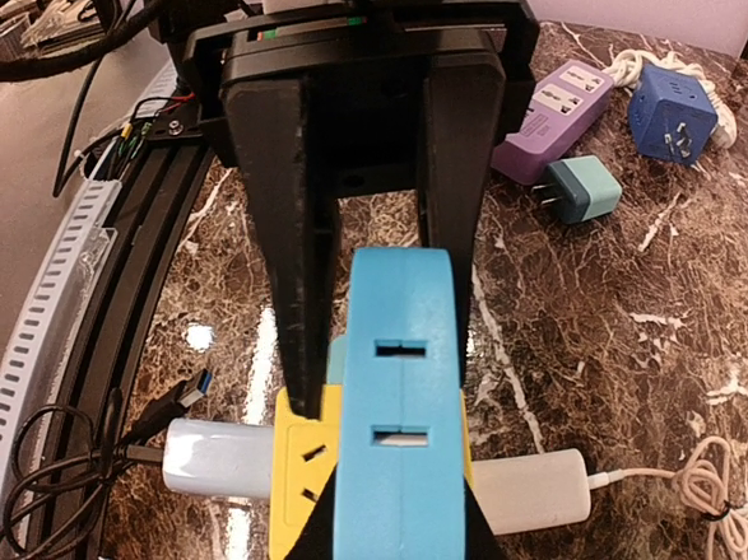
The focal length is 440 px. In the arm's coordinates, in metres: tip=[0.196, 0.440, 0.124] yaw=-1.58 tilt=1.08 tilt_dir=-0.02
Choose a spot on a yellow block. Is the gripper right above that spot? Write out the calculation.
Yellow block: at (307, 444)
Spot straight below the gripper: (397, 477)
Offset right in the image ≈ -0.026 m
Offset up in the image ≈ 0.012 m
Image right, in the arm's axes = (cos(yaw), sin(yaw)) = (cos(-1.58), sin(-1.58)) = (-0.009, -1.000)
Image up, in the arm's axes = (-sin(yaw), cos(yaw)) = (1.000, -0.009)
Move = offset right * image right + offset up * image up = -0.026 * (-0.009, -1.000) + 0.012 * (1.000, -0.009) = (0.012, 0.026) m
Goal = tip + move = (0.196, 0.440) + (0.012, 0.026) = (0.208, 0.466) m
Length of the move = sqrt(0.012^2 + 0.026^2) = 0.029 m
Lined up (within 0.02 m)? 0.029 >= 0.02, so no
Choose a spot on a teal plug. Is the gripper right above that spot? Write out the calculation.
Teal plug: at (584, 191)
Spot straight below the gripper: (397, 477)
Offset right in the image ≈ 0.123 m
Offset up in the image ≈ 0.177 m
Image right, in the arm's axes = (cos(yaw), sin(yaw)) = (cos(-1.58), sin(-1.58)) = (-0.009, -1.000)
Image up, in the arm's axes = (-sin(yaw), cos(yaw)) = (1.000, -0.009)
Move = offset right * image right + offset up * image up = 0.123 * (-0.009, -1.000) + 0.177 * (1.000, -0.009) = (0.176, -0.125) m
Goal = tip + move = (0.196, 0.440) + (0.176, -0.125) = (0.372, 0.315) m
Length of the move = sqrt(0.176^2 + (-0.125)^2) = 0.216 m
Lined up (within 0.02 m)? 0.216 >= 0.02, so no
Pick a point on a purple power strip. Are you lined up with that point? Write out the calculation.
Purple power strip: at (570, 98)
Spot straight below the gripper: (397, 477)
Offset right in the image ≈ 0.142 m
Offset up in the image ≈ 0.278 m
Image right, in the arm's axes = (cos(yaw), sin(yaw)) = (cos(-1.58), sin(-1.58)) = (-0.009, -1.000)
Image up, in the arm's axes = (-sin(yaw), cos(yaw)) = (1.000, -0.009)
Move = offset right * image right + offset up * image up = 0.142 * (-0.009, -1.000) + 0.278 * (1.000, -0.009) = (0.277, -0.145) m
Goal = tip + move = (0.196, 0.440) + (0.277, -0.145) = (0.473, 0.295) m
Length of the move = sqrt(0.277^2 + (-0.145)^2) = 0.313 m
Lined up (within 0.02 m)? 0.313 >= 0.02, so no
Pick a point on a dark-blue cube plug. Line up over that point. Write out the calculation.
Dark-blue cube plug: at (672, 115)
Spot straight below the gripper: (397, 477)
Offset right in the image ≈ 0.221 m
Offset up in the image ≈ 0.246 m
Image right, in the arm's axes = (cos(yaw), sin(yaw)) = (cos(-1.58), sin(-1.58)) = (-0.009, -1.000)
Image up, in the arm's axes = (-sin(yaw), cos(yaw)) = (1.000, -0.009)
Move = offset right * image right + offset up * image up = 0.221 * (-0.009, -1.000) + 0.246 * (1.000, -0.009) = (0.244, -0.223) m
Goal = tip + move = (0.196, 0.440) + (0.244, -0.223) = (0.440, 0.217) m
Length of the move = sqrt(0.244^2 + (-0.223)^2) = 0.331 m
Lined up already (within 0.02 m)? 0.331 >= 0.02, so no
